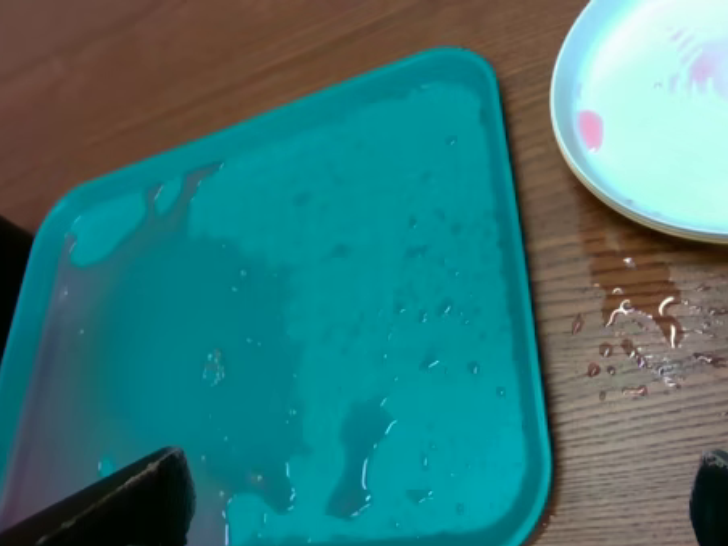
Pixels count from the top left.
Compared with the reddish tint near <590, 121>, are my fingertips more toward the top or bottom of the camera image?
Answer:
Bottom.
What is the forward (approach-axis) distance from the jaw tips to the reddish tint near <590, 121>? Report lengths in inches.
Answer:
About 8.9 inches.
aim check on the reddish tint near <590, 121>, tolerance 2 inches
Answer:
No.
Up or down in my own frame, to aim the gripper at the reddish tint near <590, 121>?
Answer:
Up.
